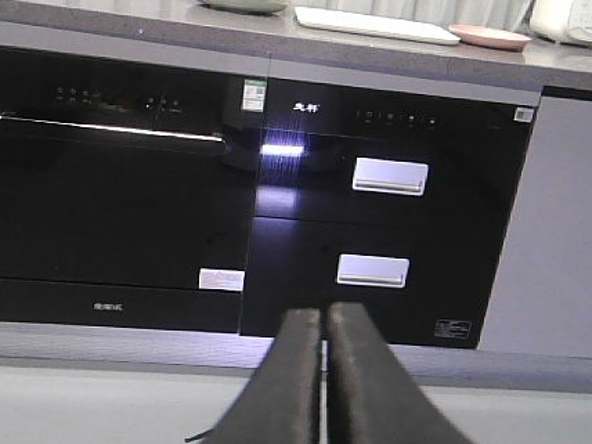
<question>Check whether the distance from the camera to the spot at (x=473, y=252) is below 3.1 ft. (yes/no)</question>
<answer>no</answer>
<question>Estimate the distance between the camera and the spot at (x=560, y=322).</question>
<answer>about 5.6 ft</answer>
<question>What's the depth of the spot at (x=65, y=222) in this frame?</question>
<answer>about 4.9 ft</answer>
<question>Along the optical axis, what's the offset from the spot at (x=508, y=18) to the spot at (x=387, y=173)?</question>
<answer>about -1.7 ft</answer>
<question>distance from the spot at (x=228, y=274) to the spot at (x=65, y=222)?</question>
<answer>about 1.2 ft</answer>
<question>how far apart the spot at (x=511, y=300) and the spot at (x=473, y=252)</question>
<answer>about 0.6 ft</answer>
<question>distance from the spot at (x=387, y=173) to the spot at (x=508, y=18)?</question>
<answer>about 2.7 ft</answer>
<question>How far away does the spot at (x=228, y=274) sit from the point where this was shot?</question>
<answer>about 5.2 ft</answer>
